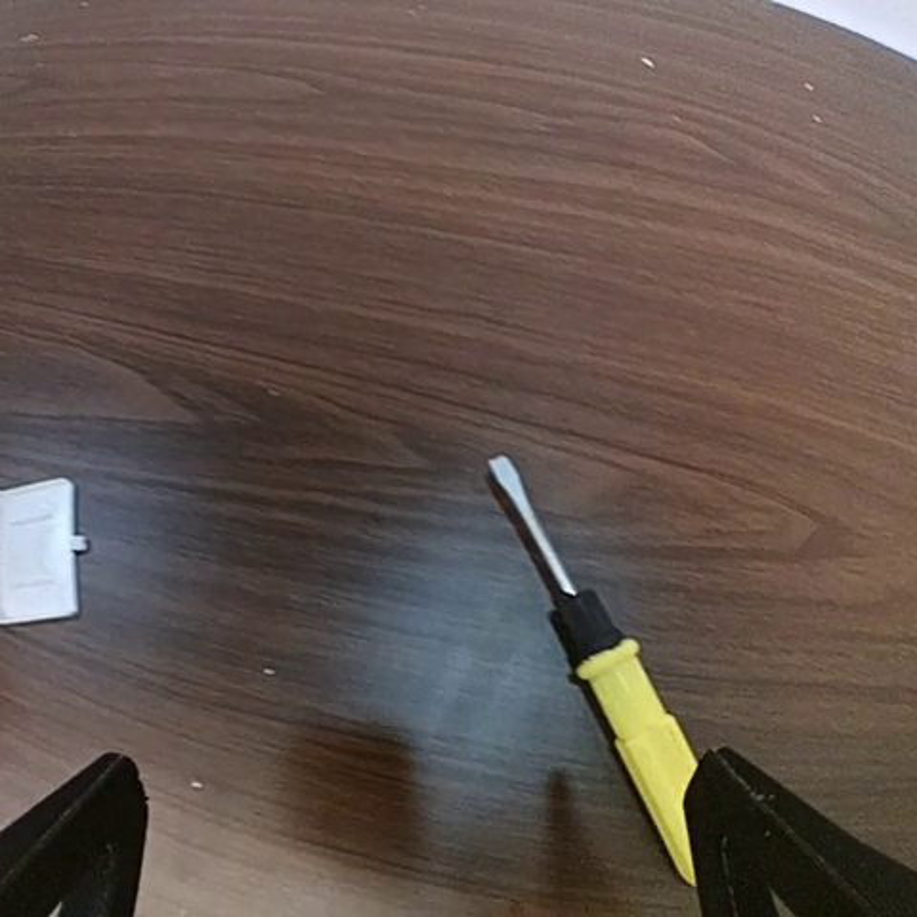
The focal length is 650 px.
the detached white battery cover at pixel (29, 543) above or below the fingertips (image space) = above
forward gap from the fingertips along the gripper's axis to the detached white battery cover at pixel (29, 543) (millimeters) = 106
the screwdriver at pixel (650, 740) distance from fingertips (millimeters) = 97
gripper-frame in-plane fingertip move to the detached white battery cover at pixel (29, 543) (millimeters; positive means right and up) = [-133, -21]
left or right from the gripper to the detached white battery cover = left
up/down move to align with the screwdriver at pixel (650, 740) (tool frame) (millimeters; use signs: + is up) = -49
